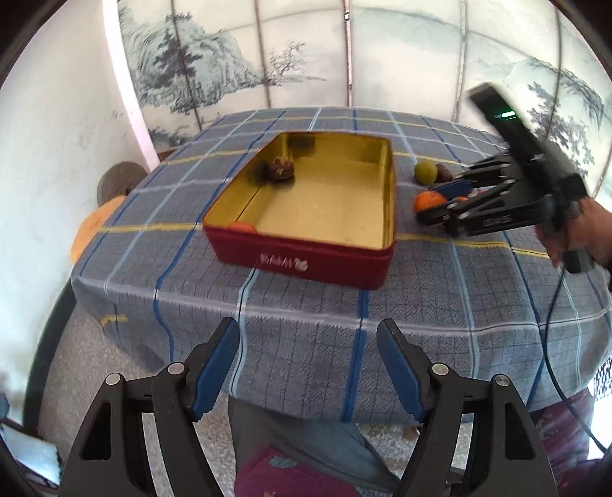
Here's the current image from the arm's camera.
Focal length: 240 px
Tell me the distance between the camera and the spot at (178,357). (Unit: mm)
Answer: Approx. 211 millimeters
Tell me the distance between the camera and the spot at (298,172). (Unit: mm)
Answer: Approx. 342 millimeters
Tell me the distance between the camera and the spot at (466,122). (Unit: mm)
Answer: Approx. 757 millimeters
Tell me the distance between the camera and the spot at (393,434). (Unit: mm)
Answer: Approx. 577 millimeters
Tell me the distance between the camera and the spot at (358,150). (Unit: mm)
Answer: Approx. 336 millimeters
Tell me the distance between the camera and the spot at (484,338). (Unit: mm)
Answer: Approx. 158 millimeters
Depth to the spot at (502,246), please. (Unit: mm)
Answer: Approx. 223 millimeters
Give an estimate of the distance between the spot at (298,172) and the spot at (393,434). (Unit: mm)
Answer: Approx. 804 millimeters
